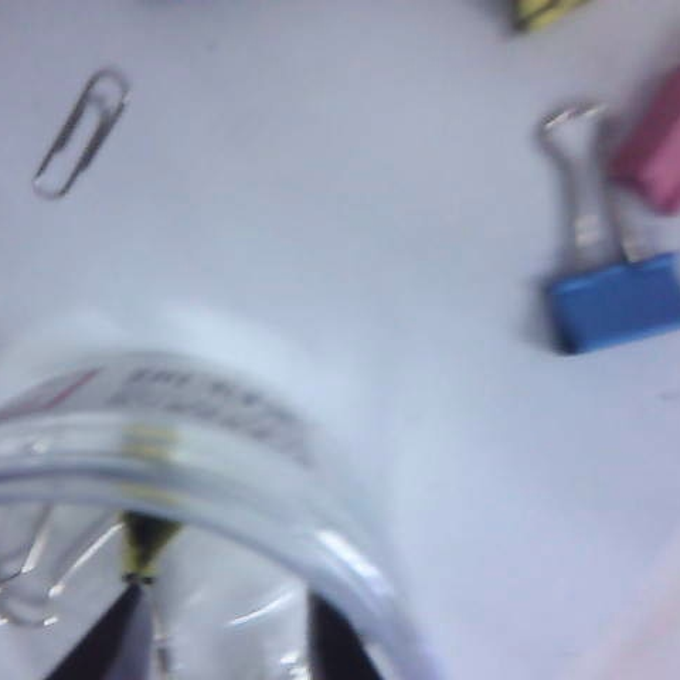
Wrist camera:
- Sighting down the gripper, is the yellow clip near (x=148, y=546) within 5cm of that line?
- Yes.
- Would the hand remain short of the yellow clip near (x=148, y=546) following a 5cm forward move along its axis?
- No.
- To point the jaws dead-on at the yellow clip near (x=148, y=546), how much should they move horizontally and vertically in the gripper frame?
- Left 2.2cm, down 2.5cm.
